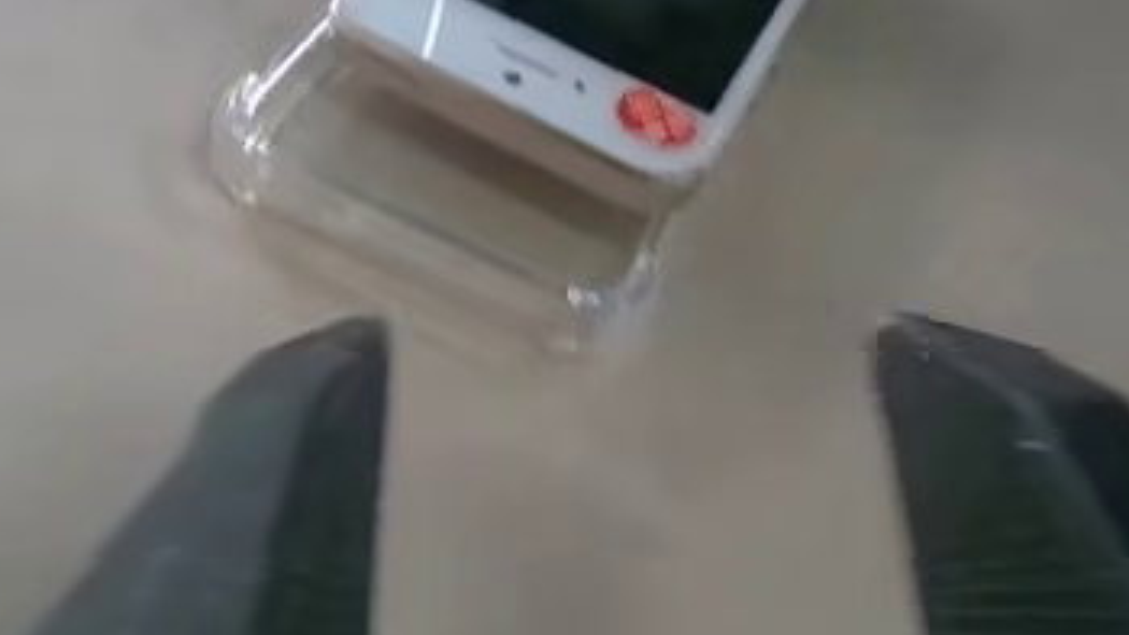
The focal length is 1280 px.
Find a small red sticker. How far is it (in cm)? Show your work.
Location: (649, 114)
Edges: (621, 101), (696, 138)
Span in the image = sqrt((696 - 621)^2 + (138 - 101)^2) = 84 px
Real span ≈ 1.1 cm
Depth = focal length * real span / span in the image = 1280 * 1.1 / 84 = 16.8 cm
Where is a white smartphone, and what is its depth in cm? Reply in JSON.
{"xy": [591, 1], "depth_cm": 18.1}
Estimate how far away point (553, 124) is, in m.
0.162
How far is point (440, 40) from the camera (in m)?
0.167
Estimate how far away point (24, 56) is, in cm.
16.4
